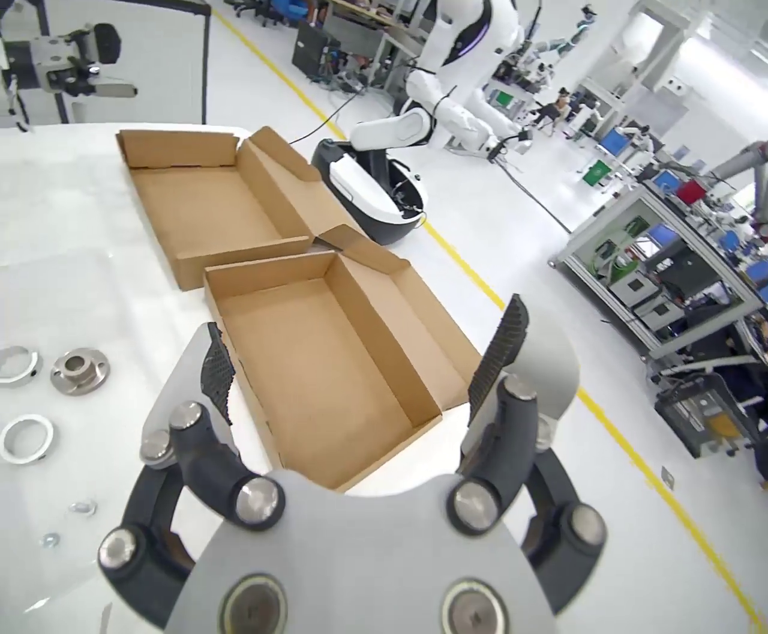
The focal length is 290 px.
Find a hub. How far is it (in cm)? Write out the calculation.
Pixel: (80, 371)
Edge pixels: (69, 351), (90, 392)
Apparent size = sqrt((90 - 69)^2 + (392 - 351)^2) = 46 px
True size: about 5.1 cm
Distance = focal length * true size / apparent size = 290 * 5.1 / 46 = 32.2 cm
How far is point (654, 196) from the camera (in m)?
2.07
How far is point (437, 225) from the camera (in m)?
2.34
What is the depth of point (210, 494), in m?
0.06
